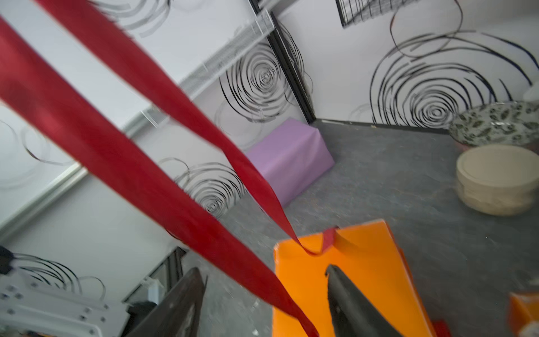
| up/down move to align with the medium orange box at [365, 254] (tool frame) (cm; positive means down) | +12.2 |
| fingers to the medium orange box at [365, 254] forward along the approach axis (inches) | 4.6 |
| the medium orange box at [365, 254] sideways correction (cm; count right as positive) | +13.6 |
